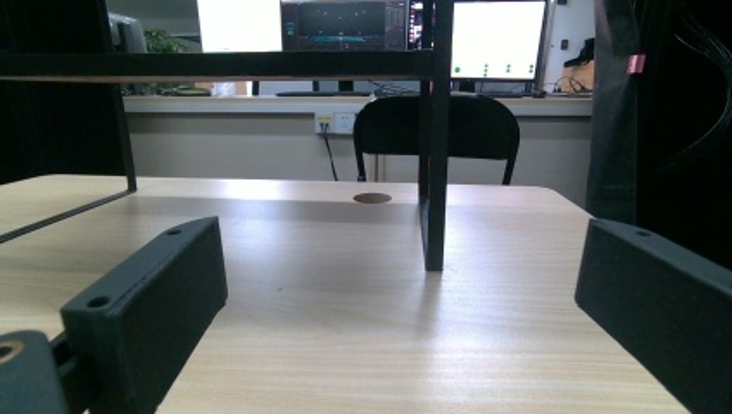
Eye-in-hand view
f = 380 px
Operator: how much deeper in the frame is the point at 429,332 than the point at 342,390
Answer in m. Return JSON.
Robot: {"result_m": 0.05}
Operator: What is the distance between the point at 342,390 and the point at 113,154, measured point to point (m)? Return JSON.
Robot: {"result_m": 1.57}
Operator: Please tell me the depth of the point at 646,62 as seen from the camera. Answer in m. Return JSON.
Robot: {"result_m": 1.12}
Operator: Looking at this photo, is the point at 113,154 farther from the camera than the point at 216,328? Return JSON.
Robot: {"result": true}
